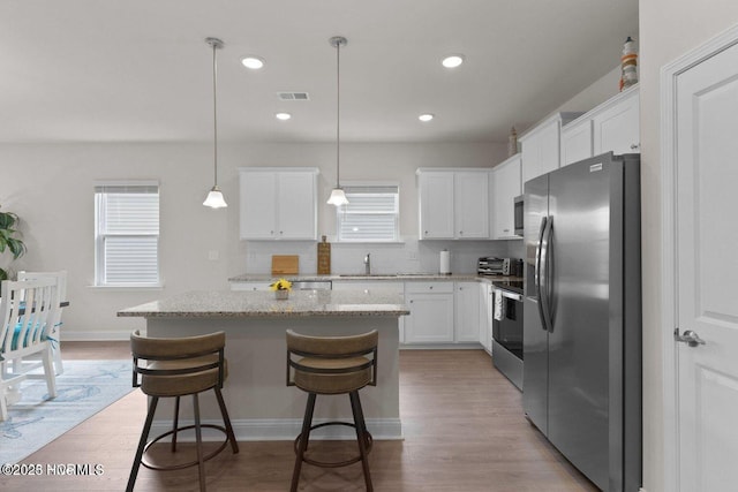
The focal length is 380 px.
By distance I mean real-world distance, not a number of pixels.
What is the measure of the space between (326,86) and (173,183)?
3048mm

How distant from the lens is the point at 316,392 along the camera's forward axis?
197 cm

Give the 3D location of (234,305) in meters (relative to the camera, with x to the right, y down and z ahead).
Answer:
(-0.85, 0.38, 2.38)

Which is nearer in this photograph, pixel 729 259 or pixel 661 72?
pixel 729 259

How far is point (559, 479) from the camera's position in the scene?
2.15 metres

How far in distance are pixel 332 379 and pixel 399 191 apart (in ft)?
12.3

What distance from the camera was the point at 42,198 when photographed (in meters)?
5.28

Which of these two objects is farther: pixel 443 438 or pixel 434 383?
pixel 434 383

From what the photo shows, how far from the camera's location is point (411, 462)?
2293mm

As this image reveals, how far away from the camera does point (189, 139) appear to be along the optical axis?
514 centimetres

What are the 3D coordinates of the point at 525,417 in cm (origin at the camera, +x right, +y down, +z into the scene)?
(120, 132, 289)

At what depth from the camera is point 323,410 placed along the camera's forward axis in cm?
257

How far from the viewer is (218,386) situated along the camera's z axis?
81.6 inches

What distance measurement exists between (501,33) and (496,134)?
2446 millimetres

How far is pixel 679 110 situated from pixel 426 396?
8.71 feet

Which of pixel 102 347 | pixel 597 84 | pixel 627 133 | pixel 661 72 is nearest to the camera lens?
pixel 661 72

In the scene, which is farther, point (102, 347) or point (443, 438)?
point (102, 347)

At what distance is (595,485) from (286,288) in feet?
7.15

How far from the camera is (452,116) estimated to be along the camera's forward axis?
432cm

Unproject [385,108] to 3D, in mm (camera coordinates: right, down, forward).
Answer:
(180, -1477, 4047)

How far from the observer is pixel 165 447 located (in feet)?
8.15

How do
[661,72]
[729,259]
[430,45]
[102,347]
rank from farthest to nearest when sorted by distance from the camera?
[102,347]
[430,45]
[661,72]
[729,259]

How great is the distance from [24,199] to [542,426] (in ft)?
22.4
